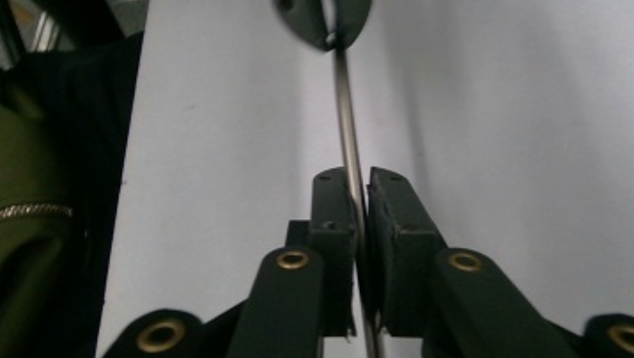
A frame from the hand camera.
point (417,188) observed depth: 14.7 centimeters
lens-to-point (110,314) distance: 14.7 centimeters
estimated depth of point (491,34): 16.8 centimeters
point (204,139) depth from viewpoint: 17.1 centimeters
point (409,4) z-depth: 18.1 centimeters
farther one between point (186,39) and point (464,176): Point (186,39)
distance from point (409,4) to point (204,139): 11.5 centimeters
distance point (186,39) to point (464,176): 15.1 centimeters
